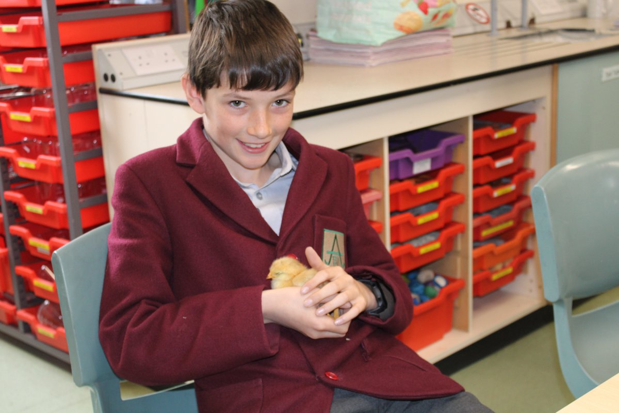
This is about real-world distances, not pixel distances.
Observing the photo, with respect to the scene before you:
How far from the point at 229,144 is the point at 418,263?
1.12 m

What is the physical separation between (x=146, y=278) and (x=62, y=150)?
108cm

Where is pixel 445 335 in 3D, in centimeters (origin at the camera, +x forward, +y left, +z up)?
(231, -44, -41)

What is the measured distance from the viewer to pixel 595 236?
1.30 metres

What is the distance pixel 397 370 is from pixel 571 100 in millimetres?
1590

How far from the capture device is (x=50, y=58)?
1.90 meters

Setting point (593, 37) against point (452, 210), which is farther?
point (593, 37)

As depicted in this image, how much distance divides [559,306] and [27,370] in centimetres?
177

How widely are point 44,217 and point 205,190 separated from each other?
1.24m

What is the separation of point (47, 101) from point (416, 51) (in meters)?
1.19

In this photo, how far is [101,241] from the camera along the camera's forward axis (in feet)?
3.62

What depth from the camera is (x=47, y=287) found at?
2.24 metres

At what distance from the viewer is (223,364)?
1.05 metres

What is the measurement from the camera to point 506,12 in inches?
128

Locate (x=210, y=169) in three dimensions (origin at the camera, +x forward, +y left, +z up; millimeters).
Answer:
(1164, 160, 60)

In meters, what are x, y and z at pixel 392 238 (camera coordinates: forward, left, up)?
(2.10, -0.24, -0.09)

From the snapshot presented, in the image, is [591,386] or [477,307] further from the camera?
[477,307]

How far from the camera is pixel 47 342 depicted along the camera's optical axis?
93.2 inches

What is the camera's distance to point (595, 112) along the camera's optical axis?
248 centimetres

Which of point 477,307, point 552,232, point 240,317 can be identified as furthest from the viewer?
point 477,307

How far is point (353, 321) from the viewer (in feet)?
3.98

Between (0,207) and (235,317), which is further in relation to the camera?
(0,207)

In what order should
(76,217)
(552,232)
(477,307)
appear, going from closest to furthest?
(552,232) < (76,217) < (477,307)
